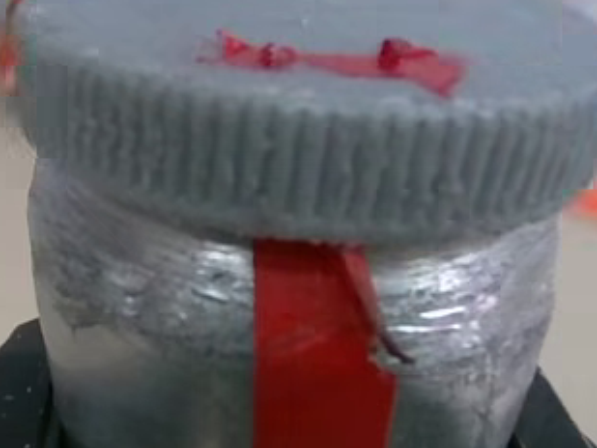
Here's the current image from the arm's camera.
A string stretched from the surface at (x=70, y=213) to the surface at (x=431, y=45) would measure three centimetres.
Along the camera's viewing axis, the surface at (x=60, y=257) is six centimetres out.
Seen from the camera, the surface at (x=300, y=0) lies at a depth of seven centimetres.
